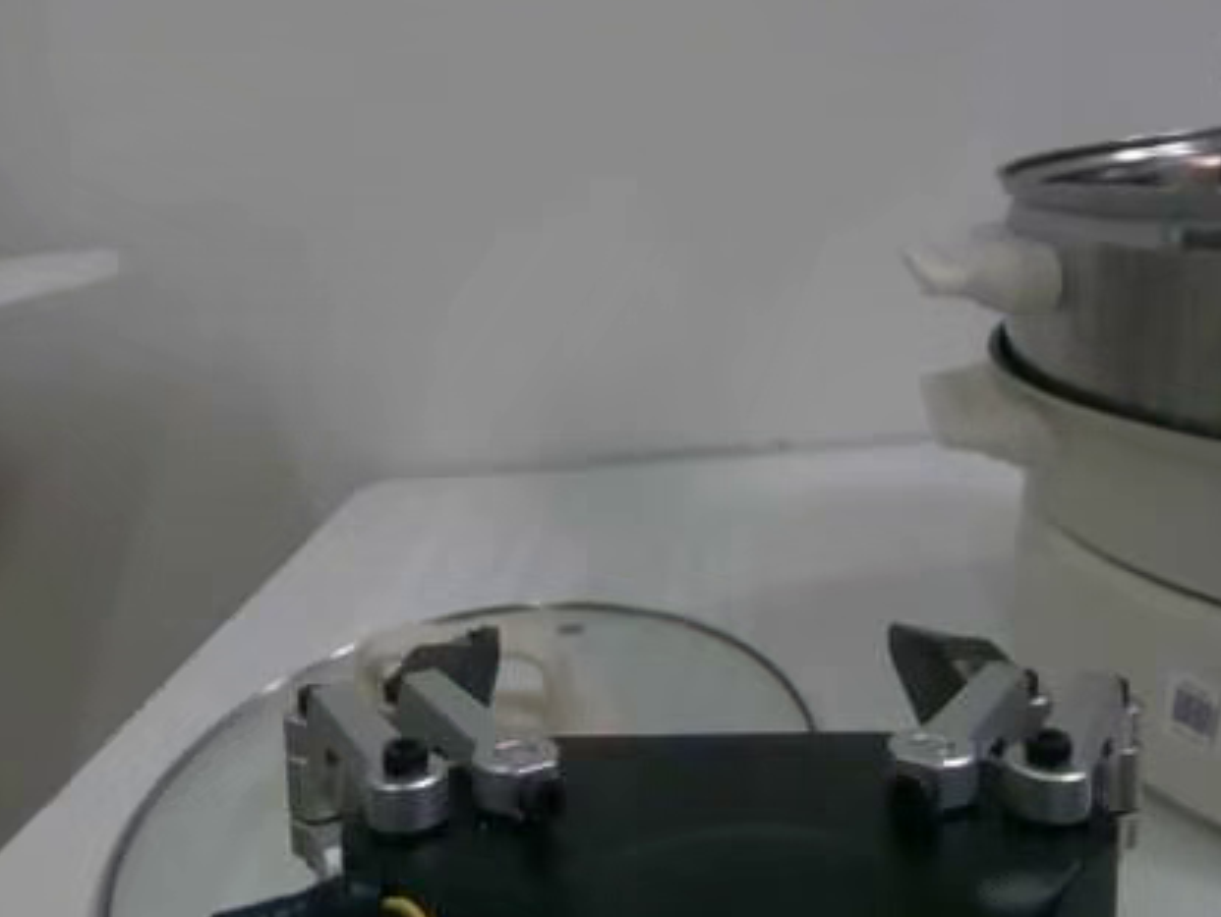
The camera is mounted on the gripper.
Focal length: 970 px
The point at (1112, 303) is 18.3 centimeters above the tabletop.
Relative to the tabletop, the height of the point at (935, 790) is 16.7 centimeters.
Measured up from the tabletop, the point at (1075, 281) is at 18.8 centimeters.
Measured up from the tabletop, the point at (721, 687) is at 0.0 centimeters.
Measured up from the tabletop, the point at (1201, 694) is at 6.1 centimeters.
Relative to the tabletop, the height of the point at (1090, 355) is 16.4 centimeters.
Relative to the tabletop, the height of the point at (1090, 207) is 21.3 centimeters.
